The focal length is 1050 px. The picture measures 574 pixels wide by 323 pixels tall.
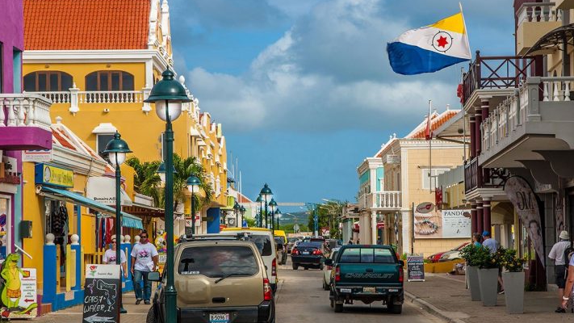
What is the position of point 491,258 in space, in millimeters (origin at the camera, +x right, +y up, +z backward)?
(4934, -2350, -25373)

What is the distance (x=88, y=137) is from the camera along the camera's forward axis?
55823mm

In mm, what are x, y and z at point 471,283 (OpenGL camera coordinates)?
(4914, -3244, -28046)

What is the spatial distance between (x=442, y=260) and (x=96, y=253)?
77.5 feet

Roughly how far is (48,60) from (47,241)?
3746 centimetres

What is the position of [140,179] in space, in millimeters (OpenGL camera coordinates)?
(-7584, -938, -54229)

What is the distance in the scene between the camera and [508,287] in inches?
920

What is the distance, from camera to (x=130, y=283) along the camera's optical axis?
33418 mm

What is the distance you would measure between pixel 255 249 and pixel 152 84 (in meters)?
44.0

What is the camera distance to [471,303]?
89.7ft

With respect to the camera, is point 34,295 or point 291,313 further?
point 291,313

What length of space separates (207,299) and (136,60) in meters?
44.9

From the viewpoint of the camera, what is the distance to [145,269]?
86.9 feet

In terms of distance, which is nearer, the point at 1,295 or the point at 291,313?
the point at 1,295

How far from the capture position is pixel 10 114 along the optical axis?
20.7 meters

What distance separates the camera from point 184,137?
2343 inches

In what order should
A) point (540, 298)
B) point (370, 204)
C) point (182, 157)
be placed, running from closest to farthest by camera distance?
point (540, 298) → point (182, 157) → point (370, 204)

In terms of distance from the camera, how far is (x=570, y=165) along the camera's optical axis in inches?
1002

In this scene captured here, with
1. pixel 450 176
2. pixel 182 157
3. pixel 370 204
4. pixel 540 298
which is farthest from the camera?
pixel 370 204

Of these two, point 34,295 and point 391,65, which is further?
point 391,65

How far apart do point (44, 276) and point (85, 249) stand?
9.88 m

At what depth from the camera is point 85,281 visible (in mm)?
18445

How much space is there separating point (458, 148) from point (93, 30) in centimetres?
2475
